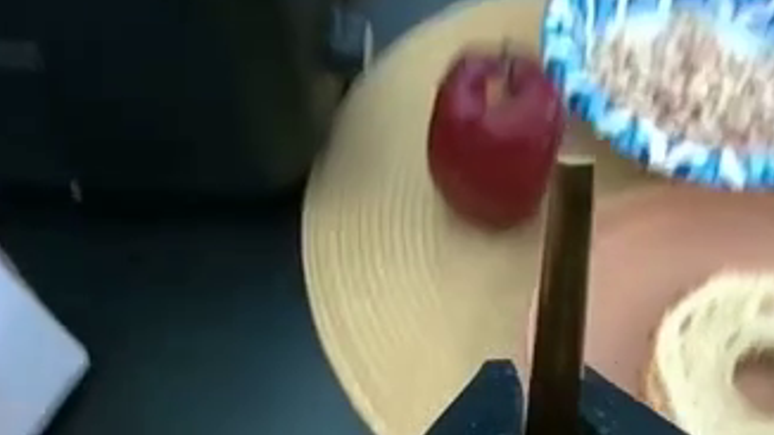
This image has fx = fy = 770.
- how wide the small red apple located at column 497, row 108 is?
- 0.053 m
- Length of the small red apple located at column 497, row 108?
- 0.076 m
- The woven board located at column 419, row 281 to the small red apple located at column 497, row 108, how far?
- 0.091 m
